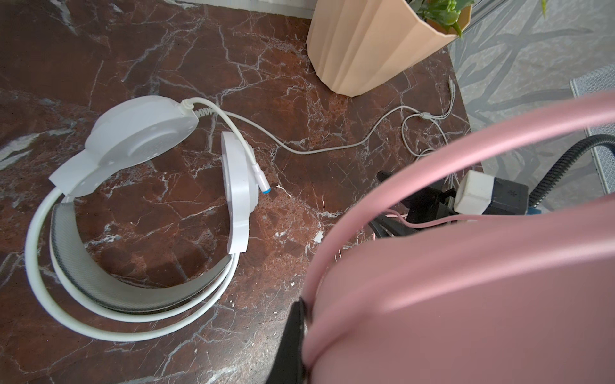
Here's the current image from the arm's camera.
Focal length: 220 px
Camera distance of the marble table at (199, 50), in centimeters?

31.2 cm.

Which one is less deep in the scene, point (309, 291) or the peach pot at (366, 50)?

Point (309, 291).

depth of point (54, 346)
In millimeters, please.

210 mm.

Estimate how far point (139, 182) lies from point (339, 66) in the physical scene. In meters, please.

0.318 m.

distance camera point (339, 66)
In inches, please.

13.5 in.

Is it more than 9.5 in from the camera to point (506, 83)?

Yes.

